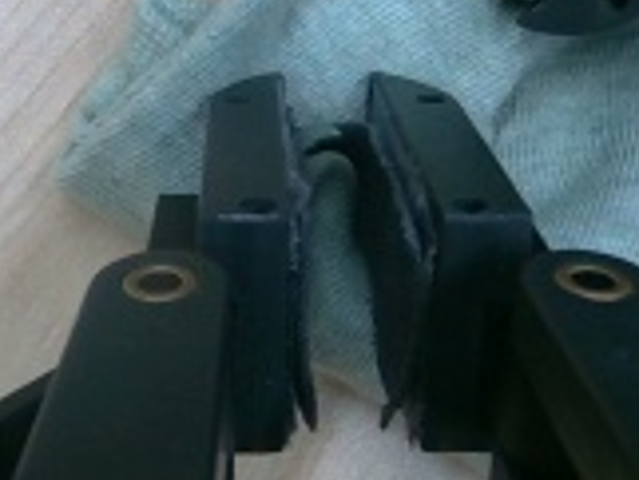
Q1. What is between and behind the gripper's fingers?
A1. A light blue-green cloth

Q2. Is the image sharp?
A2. No, it looks soft and blurry, with little fine detail.

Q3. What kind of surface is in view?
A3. A pale, wood-grained surface

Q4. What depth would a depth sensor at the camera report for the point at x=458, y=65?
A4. The camera is 3.8 in from the point at x=458, y=65.

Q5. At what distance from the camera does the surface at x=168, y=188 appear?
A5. Roughly 3.7 in.

